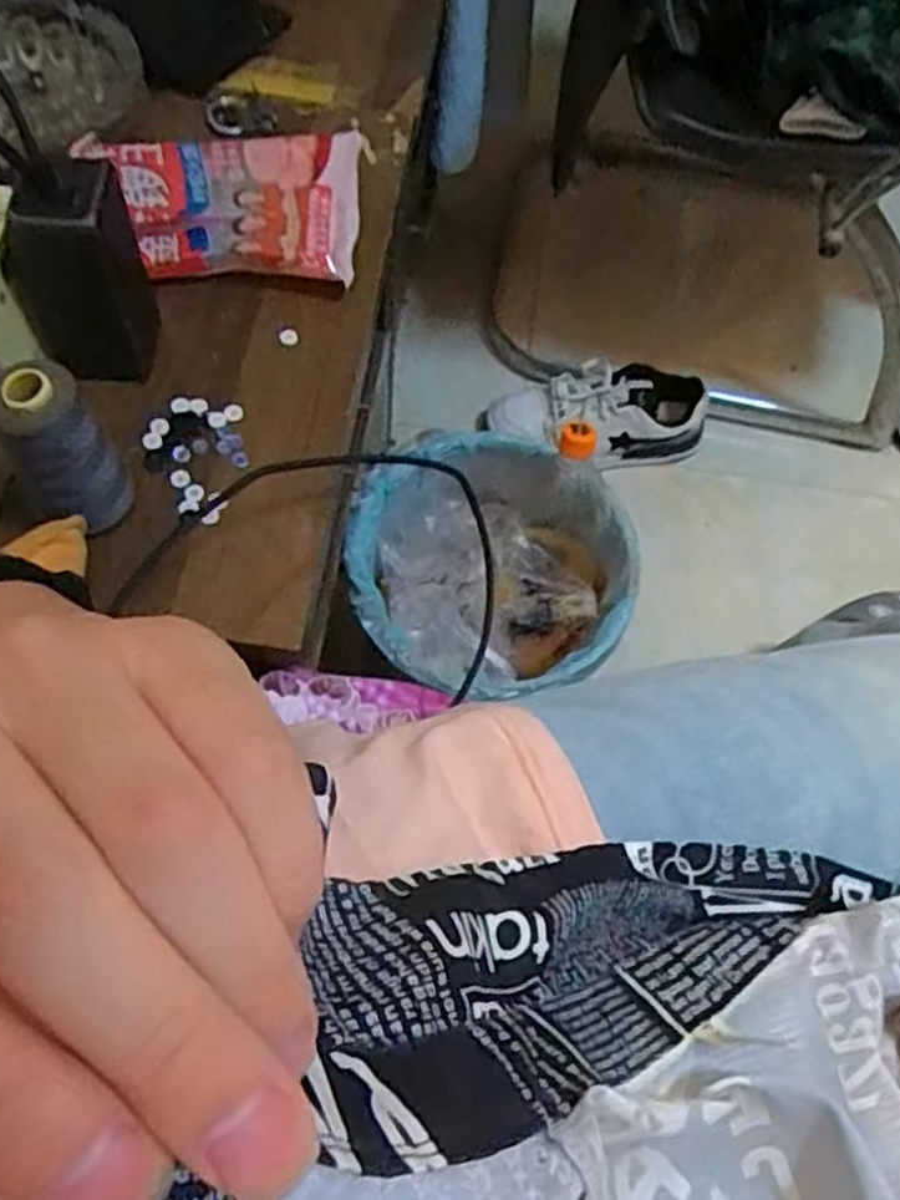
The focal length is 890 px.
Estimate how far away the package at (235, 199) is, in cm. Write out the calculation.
Edges: (72, 152), (361, 152)
Physical size ≈ 19.1 cm
Apparent size = 361 − 72 = 289 px
Distance from the camera = focal length × physical size ÷ apparent size = 890 × 19.1 ÷ 289 = 58.8 cm
